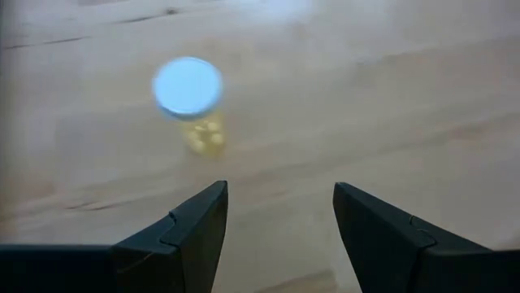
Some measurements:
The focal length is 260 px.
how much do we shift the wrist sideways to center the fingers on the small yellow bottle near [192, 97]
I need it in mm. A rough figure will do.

Left: 36 mm.

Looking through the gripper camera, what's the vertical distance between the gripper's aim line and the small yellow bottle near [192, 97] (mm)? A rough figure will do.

Up: 40 mm.

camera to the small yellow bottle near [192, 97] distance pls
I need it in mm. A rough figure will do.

100 mm.

